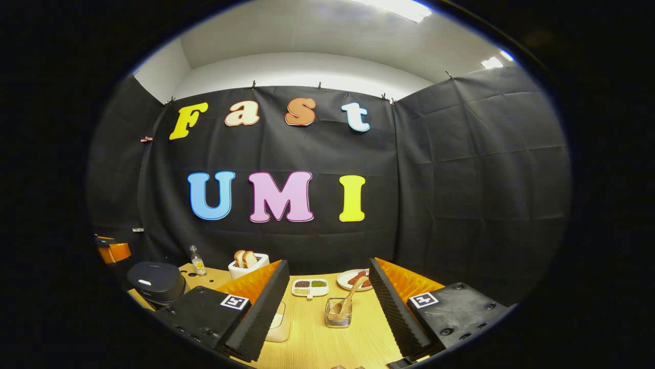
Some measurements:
In this image, the depth of the spot at pixel (346, 158) is roughly 1054 millimeters.
The scene depth at the spot at pixel (245, 104) is 909 millimeters.
The image puts the spot at pixel (264, 72) at a depth of 1008 millimeters.
The spot at pixel (261, 94) lies at roughly 954 millimeters from the camera.
The estimated distance from the spot at pixel (245, 104) to the spot at pixel (261, 94) is 157 millimeters.
From the lens, the spot at pixel (363, 136) is about 1140 millimeters away.
The z-distance from the camera to the spot at pixel (343, 219) is 977 millimeters.
The image puts the spot at pixel (257, 154) at a depth of 903 millimeters.
